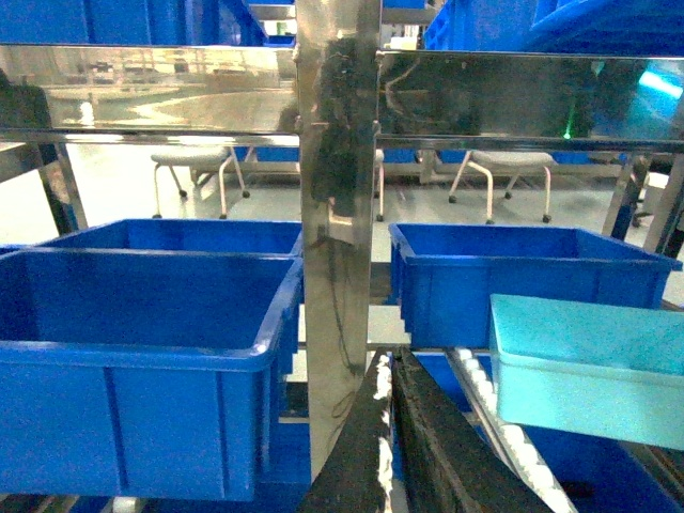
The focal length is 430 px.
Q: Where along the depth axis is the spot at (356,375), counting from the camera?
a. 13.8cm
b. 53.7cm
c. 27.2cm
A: c.
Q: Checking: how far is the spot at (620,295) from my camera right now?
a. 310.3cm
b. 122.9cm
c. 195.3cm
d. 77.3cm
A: d.
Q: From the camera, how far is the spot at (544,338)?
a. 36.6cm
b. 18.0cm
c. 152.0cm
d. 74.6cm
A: d.
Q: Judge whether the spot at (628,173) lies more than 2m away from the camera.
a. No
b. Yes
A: a.
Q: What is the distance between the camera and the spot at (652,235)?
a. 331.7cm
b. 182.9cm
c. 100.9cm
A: c.
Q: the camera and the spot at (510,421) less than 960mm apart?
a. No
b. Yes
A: b.
